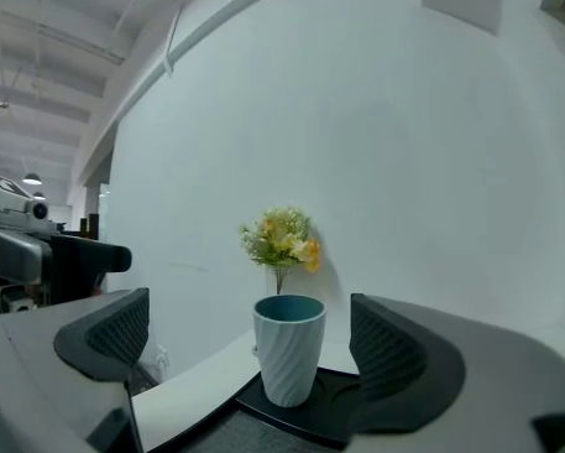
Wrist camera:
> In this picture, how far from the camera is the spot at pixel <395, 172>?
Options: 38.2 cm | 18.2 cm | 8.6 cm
38.2 cm
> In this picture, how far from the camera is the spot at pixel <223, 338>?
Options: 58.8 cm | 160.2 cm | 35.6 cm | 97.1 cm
58.8 cm
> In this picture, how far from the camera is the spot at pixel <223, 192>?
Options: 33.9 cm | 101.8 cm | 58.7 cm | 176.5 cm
58.7 cm
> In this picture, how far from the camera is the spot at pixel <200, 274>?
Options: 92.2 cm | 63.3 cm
63.3 cm
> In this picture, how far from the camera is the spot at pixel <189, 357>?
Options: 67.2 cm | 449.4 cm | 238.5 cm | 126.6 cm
67.2 cm
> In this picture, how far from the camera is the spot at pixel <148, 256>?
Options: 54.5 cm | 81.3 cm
81.3 cm
